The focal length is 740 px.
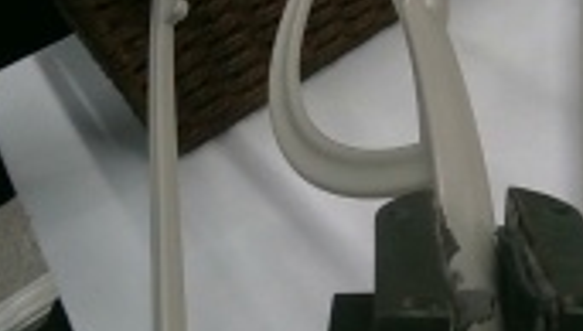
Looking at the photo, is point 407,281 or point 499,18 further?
point 499,18

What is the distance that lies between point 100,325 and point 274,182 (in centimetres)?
11.3

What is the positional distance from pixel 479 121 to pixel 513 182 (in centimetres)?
5.2

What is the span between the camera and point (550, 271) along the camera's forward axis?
82 millimetres

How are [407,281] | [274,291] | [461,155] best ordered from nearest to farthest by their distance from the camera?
[407,281] < [461,155] < [274,291]

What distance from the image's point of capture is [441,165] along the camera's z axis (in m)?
0.118

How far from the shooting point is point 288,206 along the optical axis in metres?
0.391

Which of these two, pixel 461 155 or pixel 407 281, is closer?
pixel 407 281

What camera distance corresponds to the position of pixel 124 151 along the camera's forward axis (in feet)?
1.578

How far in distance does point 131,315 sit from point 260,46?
0.169 meters

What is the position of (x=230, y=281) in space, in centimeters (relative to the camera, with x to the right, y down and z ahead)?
(-2.9, 5.7, 36.7)

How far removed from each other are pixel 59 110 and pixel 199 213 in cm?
18.2

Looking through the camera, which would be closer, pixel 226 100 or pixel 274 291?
pixel 274 291

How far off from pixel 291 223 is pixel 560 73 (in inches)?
6.51

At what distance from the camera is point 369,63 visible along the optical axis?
17.98 inches

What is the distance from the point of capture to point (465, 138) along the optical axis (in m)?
0.123

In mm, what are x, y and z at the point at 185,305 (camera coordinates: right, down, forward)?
(-49, 68, 365)

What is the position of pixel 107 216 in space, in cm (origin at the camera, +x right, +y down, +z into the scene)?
(-10.2, 3.0, 43.9)

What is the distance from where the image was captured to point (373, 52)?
0.463 meters

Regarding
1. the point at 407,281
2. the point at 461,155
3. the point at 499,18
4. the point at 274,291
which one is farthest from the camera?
the point at 499,18

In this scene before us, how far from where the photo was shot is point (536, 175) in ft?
1.121

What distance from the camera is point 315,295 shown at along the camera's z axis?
1.116ft

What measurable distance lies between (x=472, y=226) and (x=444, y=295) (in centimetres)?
2.8
